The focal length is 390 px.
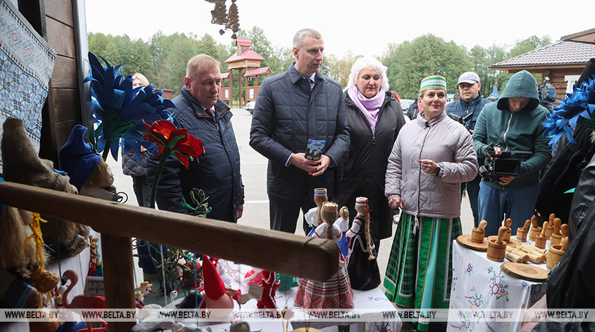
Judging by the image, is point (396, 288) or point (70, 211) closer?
point (70, 211)

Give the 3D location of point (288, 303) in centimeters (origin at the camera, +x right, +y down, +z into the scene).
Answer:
(-3, 47, 134)

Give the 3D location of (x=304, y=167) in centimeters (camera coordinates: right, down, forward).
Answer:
(4, 1, 226)

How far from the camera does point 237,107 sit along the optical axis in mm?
25797

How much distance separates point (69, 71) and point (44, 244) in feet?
2.48

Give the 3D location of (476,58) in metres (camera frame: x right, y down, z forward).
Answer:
(14.90, -8.93, 32.64)

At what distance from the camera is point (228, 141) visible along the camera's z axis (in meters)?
2.14

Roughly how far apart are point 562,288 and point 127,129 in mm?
1468

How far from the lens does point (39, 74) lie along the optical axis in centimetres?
116

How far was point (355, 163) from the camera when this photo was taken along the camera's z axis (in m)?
2.59

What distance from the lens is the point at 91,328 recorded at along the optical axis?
922 mm

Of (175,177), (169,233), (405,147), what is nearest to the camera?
(169,233)

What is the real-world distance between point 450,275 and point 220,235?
202 cm

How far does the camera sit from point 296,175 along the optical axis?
7.73 ft

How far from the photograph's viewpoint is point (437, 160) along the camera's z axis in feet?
7.28

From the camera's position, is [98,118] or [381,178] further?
[381,178]

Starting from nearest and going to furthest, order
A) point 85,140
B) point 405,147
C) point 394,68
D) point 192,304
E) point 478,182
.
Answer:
point 192,304, point 85,140, point 405,147, point 478,182, point 394,68

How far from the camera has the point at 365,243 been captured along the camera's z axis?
151 centimetres

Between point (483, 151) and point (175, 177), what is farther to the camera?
point (483, 151)

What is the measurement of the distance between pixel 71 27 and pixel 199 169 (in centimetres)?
82

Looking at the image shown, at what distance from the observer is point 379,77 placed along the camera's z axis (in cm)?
266

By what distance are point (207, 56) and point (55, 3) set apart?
770mm

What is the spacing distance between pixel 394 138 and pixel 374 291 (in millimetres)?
1381
